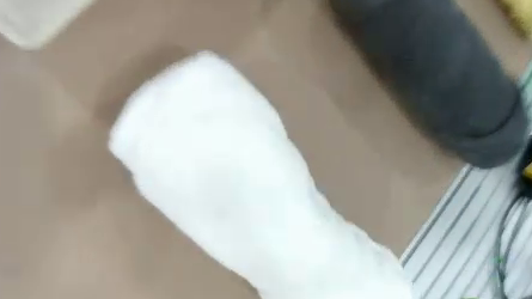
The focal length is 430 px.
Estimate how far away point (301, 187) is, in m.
0.239
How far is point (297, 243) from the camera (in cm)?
23.4
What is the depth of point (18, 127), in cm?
22.6
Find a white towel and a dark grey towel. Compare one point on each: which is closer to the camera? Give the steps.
White towel: at (257, 201), depth ≈ 22.6 cm
Dark grey towel: at (430, 48), depth ≈ 28.5 cm
Depths: 22.6 < 28.5
Closer: white towel
